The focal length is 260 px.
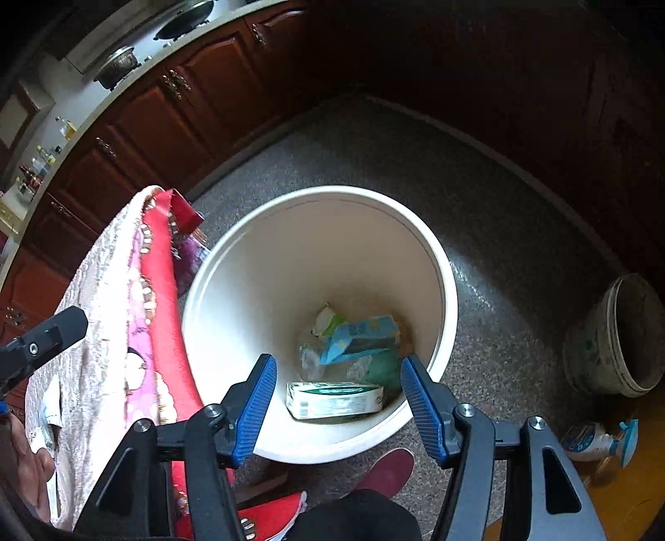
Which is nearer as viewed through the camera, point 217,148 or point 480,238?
point 480,238

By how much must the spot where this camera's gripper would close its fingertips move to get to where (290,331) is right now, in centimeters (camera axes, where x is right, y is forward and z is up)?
(-7.2, 28.7, -2.6)

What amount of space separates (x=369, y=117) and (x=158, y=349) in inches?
49.80

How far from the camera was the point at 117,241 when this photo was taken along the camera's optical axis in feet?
0.65

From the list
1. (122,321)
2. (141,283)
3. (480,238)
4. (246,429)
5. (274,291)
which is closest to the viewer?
(246,429)

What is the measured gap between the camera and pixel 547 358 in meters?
0.45

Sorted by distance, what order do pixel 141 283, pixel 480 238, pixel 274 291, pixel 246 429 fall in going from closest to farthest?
pixel 246 429
pixel 141 283
pixel 274 291
pixel 480 238

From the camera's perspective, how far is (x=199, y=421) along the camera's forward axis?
64mm

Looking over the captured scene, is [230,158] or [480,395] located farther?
[230,158]

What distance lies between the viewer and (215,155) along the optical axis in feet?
3.34

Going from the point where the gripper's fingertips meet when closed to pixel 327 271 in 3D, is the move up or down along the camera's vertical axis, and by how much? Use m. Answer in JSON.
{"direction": "up", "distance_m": 0.068}

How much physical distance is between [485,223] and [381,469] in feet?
2.34

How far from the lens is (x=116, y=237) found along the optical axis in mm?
205

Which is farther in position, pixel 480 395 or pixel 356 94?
pixel 356 94

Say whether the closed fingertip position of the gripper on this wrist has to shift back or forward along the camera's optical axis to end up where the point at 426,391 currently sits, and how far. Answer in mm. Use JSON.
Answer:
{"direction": "back", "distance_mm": 48}

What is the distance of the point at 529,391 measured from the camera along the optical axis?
1.466 ft

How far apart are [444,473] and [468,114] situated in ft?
3.56

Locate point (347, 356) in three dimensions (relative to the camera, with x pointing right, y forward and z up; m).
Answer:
(0.021, 0.367, -0.093)

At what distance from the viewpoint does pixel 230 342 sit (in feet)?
0.96

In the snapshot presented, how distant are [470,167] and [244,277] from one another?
0.84m

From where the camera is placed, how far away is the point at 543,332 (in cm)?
48.0

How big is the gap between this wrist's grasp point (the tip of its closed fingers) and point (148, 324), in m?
0.16

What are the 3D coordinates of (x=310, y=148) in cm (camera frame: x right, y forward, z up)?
(-10.4, 102.4, 65.6)

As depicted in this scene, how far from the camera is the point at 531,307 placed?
0.51 metres

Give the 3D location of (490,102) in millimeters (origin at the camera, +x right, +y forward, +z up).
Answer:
(486, 506, 590)

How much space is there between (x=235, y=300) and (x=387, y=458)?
1.548 feet

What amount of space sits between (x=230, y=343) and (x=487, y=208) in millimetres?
775
